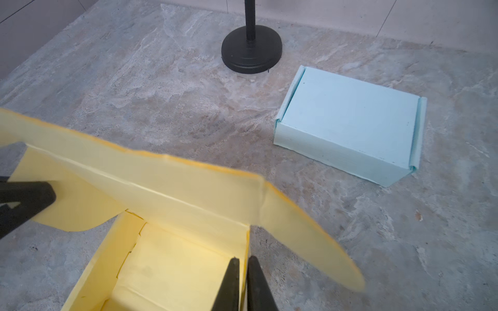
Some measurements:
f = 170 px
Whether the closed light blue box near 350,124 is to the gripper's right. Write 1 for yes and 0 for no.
1
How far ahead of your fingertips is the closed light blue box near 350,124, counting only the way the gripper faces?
About 145mm along the axis.
